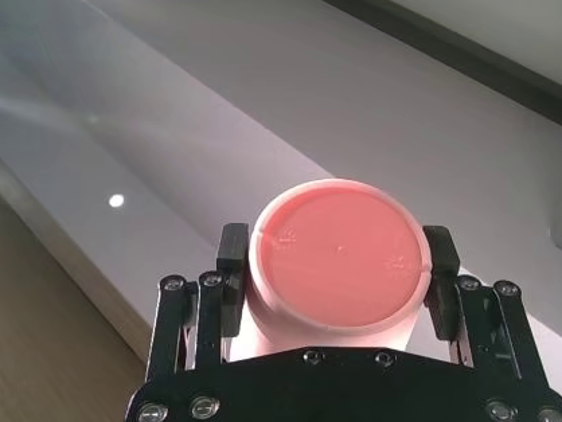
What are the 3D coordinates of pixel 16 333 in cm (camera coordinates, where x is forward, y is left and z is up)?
(120.8, 58.6, -27.2)

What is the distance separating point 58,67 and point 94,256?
0.539 metres

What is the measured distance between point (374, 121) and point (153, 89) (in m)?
0.474

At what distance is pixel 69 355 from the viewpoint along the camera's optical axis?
1188 millimetres

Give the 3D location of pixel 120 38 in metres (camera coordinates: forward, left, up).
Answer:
(1.064, 0.326, 0.351)

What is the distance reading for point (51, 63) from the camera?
1.471 metres

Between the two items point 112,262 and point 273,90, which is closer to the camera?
point 273,90

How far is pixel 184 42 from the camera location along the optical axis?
3.283 feet

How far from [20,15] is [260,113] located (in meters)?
0.952

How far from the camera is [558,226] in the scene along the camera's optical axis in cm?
70.9

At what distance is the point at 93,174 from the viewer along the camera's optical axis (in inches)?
58.88

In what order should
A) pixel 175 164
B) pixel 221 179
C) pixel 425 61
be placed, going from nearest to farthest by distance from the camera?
1. pixel 425 61
2. pixel 221 179
3. pixel 175 164

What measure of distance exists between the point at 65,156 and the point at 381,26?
0.983 m

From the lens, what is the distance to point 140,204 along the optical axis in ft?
4.646

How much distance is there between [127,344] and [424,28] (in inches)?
37.22

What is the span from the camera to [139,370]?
119.1 cm

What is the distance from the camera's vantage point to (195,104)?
3.227 ft

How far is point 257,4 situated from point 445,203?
0.614 m

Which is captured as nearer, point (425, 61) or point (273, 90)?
point (273, 90)

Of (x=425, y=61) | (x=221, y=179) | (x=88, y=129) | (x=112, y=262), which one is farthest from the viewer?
(x=88, y=129)

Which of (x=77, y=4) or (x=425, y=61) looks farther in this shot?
(x=77, y=4)

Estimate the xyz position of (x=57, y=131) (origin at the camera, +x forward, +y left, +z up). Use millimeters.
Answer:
(1614, 679, 244)

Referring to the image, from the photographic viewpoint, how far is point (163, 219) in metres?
1.383
